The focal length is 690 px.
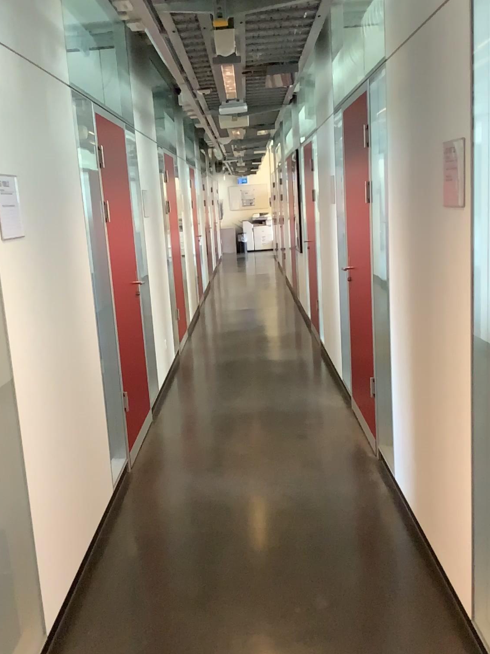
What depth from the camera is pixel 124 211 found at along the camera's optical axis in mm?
4502

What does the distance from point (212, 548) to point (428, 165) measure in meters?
1.91

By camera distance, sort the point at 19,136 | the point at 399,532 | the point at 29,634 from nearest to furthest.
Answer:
1. the point at 29,634
2. the point at 19,136
3. the point at 399,532

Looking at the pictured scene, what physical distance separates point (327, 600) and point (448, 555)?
50 centimetres

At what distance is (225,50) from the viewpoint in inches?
129

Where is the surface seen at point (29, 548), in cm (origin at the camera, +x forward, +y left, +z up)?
(236, 75, -77)

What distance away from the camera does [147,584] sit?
2.90 m

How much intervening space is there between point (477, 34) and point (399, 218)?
103 cm

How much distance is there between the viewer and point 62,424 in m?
2.87

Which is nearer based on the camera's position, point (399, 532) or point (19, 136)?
point (19, 136)

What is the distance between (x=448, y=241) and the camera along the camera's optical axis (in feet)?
8.01

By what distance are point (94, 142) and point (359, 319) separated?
1.86m

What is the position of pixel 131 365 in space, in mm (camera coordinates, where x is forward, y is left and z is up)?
(4647, 772, -260)

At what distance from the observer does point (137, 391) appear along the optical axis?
478 cm

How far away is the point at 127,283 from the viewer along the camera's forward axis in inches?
178

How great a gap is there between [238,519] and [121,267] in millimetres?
1795

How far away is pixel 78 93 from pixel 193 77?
871 mm

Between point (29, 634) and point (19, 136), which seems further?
point (19, 136)

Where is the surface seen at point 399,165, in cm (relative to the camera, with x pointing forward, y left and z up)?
(300, -66, 69)

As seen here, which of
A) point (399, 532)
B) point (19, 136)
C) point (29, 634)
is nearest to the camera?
point (29, 634)

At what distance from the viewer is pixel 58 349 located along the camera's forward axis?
289cm

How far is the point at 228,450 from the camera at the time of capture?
14.7 ft
